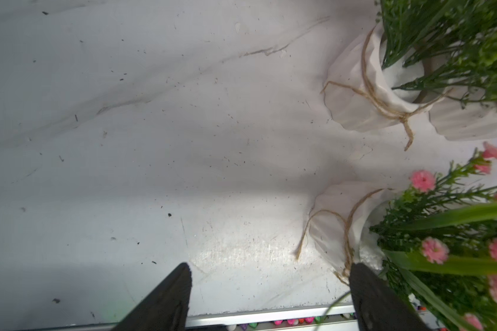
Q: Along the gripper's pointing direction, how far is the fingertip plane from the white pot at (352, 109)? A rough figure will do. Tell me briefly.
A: Still 14 cm.
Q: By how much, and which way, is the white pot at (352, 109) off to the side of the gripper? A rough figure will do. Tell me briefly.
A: For the white pot at (352, 109): 8 cm to the right.
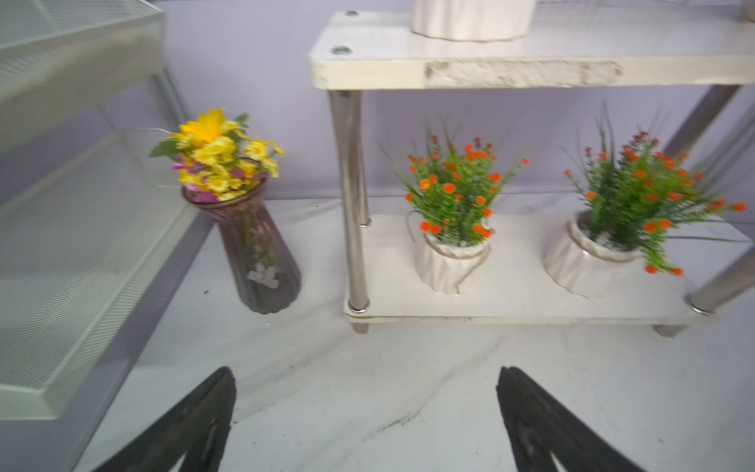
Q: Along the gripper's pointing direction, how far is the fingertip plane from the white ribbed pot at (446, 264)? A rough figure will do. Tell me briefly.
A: Still 23 cm.
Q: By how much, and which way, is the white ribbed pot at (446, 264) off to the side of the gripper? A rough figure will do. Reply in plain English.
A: For the white ribbed pot at (446, 264): 10 cm to the right.
